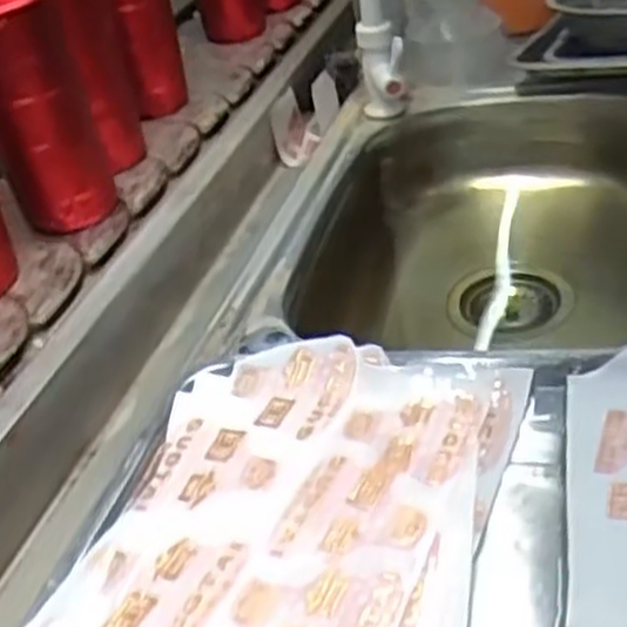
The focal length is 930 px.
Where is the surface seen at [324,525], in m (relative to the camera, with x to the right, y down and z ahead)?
(0.006, 0.105, 0.471)

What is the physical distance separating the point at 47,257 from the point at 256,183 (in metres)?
0.211

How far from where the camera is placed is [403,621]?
0.417 meters

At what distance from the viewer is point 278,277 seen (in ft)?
2.286

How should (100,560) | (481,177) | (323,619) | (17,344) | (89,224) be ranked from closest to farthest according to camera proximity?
(323,619) → (100,560) → (17,344) → (89,224) → (481,177)

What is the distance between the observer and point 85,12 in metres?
0.782

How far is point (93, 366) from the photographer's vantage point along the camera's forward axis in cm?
60.0

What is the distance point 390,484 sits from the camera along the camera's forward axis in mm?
486

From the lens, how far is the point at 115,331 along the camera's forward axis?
2.073 ft

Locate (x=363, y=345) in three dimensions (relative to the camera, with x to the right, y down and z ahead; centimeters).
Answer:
(3.0, 1.9, 55.8)

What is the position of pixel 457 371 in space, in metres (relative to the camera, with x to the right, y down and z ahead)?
(0.084, 0.034, 0.537)

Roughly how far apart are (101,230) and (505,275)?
0.322 meters

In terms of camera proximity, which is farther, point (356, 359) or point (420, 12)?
point (420, 12)

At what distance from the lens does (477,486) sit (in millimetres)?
475

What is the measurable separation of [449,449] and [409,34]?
555 mm

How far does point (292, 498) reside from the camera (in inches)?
19.27

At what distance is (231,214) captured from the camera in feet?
2.643

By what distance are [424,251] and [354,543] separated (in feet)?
1.332

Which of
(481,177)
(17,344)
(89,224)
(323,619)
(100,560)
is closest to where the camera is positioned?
(323,619)

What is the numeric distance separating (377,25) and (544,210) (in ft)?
0.780

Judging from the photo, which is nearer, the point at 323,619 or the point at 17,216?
the point at 323,619

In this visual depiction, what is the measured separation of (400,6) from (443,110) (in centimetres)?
12.9
